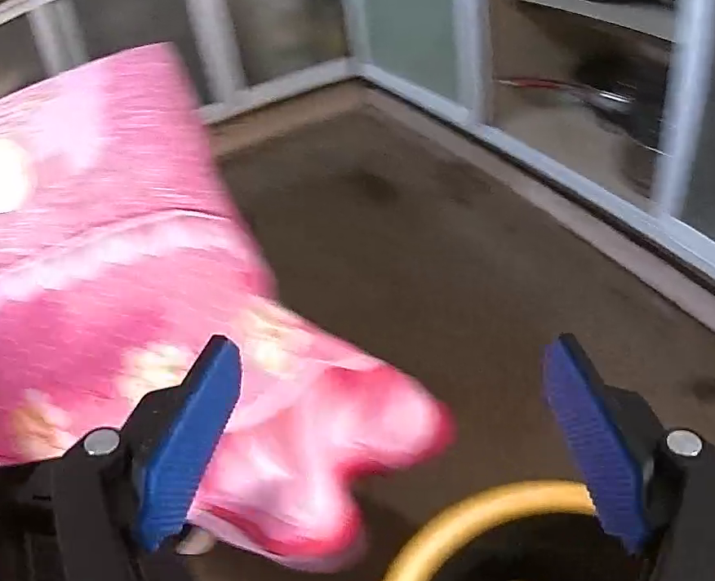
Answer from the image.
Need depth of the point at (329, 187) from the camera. 134.1 centimeters
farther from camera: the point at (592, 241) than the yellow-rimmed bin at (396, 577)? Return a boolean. true
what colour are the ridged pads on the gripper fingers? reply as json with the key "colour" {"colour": "blue"}
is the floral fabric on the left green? no, it's pink
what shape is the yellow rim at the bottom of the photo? it's curved, like part of a circle.
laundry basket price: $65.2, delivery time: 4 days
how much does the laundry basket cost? the laundry basket costs $65.2.
